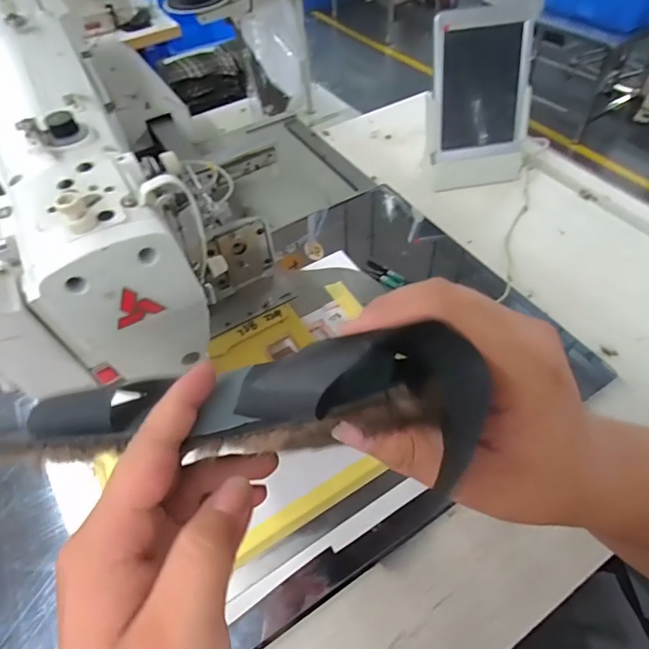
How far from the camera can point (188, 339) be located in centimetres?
39.6

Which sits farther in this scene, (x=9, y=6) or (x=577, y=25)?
(x=577, y=25)

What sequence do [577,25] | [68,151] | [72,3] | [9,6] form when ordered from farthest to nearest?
1. [577,25]
2. [72,3]
3. [9,6]
4. [68,151]

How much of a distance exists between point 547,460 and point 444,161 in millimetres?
638

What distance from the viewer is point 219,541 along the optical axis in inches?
6.46

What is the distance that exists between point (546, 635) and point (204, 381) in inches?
18.56

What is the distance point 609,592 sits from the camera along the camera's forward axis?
49.4 cm

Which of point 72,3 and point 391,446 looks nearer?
point 391,446

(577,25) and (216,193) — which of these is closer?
(216,193)

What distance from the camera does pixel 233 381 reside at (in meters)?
0.22

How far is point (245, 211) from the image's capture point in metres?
0.71

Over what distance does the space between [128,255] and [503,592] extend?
425mm

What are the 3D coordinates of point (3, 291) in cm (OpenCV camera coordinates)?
(-21.5, -2.2, 29.4)

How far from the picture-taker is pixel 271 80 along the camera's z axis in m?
1.00

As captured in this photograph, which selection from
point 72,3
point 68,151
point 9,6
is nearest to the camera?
point 68,151

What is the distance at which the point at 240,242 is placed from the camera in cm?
52.8

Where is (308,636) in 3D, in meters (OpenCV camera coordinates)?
(-0.014, 0.269, 0.379)

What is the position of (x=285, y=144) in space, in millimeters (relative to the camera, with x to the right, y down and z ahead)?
(-73, -339, 813)

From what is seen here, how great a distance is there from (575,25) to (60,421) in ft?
9.60

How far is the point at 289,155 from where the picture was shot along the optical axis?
0.79m

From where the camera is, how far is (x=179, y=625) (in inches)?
5.81

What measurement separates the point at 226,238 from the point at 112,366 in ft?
0.68

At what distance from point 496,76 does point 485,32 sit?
0.07 metres
